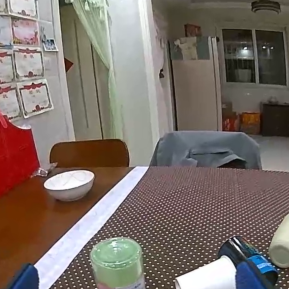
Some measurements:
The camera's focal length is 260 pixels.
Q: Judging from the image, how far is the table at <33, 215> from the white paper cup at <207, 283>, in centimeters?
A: It's about 56 cm.
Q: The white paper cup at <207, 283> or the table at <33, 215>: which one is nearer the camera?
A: It looks like the white paper cup is nearer.
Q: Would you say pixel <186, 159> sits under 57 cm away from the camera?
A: no
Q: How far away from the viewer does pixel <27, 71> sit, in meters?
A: That's 1.34 m.
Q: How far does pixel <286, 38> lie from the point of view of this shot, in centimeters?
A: That's 434 cm.
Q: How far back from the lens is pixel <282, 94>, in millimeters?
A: 4645 mm from the camera.
